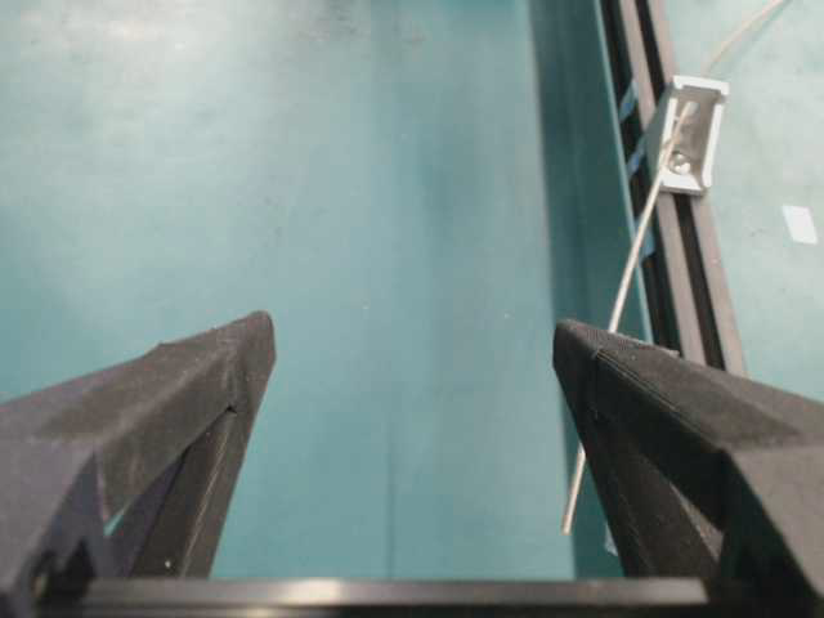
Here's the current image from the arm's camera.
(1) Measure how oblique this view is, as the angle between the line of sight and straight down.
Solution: approximately 33°
